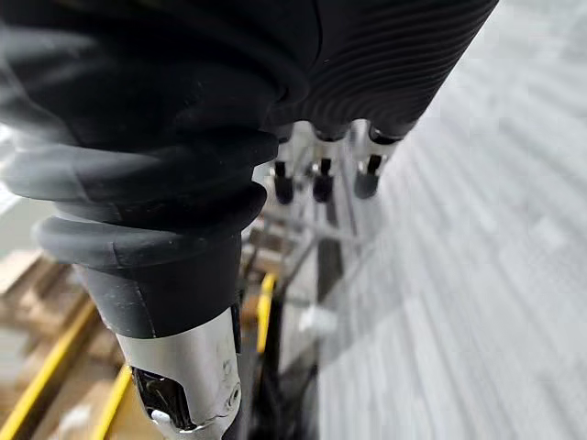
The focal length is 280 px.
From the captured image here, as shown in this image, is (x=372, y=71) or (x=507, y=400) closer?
(x=372, y=71)

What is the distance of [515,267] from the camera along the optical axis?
2.159ft

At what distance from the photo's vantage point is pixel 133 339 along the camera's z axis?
0.074 m

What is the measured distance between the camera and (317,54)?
67 mm

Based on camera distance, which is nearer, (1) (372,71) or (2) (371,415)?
(1) (372,71)

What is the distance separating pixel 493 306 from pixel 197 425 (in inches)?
31.75

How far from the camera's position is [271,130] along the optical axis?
10.8 cm

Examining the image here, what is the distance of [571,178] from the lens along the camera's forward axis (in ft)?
1.985

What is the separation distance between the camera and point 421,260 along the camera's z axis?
949 millimetres

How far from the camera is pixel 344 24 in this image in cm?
6.1

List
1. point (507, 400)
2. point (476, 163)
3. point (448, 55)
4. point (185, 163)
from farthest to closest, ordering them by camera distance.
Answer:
1. point (476, 163)
2. point (507, 400)
3. point (448, 55)
4. point (185, 163)

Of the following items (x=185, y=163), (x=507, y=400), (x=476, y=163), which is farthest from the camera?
(x=476, y=163)

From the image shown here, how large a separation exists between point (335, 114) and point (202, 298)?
75 millimetres

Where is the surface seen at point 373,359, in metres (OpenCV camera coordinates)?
(0.325, 0.477, 1.029)

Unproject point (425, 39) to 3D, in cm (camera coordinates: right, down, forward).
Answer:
(3.4, -4.7, 6.8)

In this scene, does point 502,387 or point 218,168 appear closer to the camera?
point 218,168

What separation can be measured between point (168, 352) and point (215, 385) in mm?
24

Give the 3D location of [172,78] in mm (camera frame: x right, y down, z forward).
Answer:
(-19, -26, 47)

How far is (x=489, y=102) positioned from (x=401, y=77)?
1.074 m

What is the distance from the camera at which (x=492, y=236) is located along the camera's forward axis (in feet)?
2.431

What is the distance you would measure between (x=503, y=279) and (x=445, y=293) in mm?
175

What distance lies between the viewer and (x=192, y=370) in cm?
8.6

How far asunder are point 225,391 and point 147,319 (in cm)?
4.5
